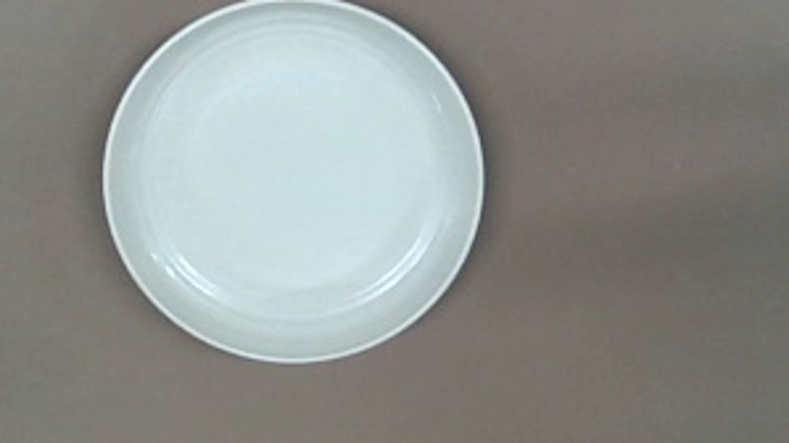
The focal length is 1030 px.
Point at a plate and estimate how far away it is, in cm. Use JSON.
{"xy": [291, 185], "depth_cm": 55.6}
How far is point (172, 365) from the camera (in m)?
0.58
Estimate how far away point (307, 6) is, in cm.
52.3
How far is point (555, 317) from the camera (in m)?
0.58
